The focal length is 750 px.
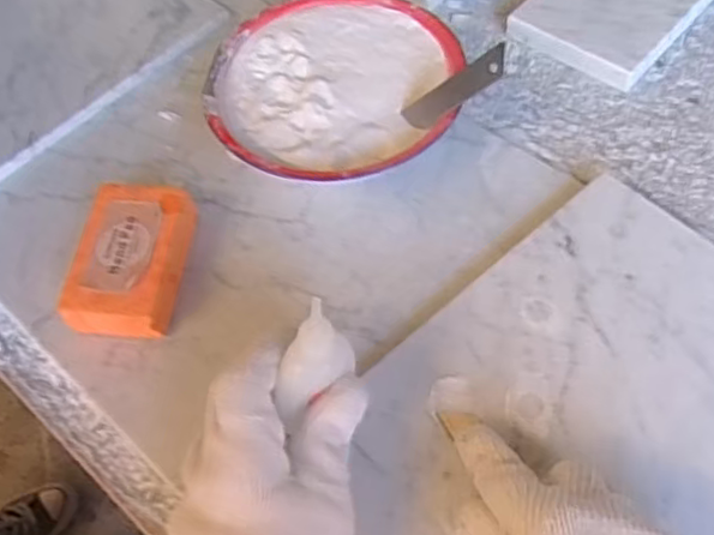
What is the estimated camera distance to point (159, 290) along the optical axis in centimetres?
42.8

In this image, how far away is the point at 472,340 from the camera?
41.8 cm

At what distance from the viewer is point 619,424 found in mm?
385

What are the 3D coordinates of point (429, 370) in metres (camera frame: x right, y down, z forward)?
(0.039, 0.056, 0.408)

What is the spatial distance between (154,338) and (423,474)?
17.8 centimetres

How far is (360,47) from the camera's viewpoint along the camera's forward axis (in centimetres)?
51.8

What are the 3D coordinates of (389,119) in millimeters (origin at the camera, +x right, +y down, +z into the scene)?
(21, -97, 487)

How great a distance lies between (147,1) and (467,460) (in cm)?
46.2

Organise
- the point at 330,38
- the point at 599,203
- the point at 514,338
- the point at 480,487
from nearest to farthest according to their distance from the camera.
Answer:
the point at 480,487, the point at 514,338, the point at 599,203, the point at 330,38

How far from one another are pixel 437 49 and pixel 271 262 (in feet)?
0.613

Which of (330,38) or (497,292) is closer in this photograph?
(497,292)

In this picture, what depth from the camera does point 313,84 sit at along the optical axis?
19.69 inches

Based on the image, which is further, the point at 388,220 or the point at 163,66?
the point at 163,66

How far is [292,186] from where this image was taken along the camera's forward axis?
50.0 cm

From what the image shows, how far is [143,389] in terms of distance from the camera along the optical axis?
1.392 ft

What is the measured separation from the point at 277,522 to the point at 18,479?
3.764 ft

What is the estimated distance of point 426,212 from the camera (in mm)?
487

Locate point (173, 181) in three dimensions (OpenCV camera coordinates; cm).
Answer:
(-12.6, -5.9, 50.9)

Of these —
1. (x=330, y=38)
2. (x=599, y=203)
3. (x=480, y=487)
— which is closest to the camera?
(x=480, y=487)

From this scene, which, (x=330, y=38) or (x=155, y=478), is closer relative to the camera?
(x=155, y=478)

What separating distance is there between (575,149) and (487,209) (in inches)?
3.51

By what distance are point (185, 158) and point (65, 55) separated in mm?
153

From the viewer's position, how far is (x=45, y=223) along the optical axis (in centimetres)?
50.4
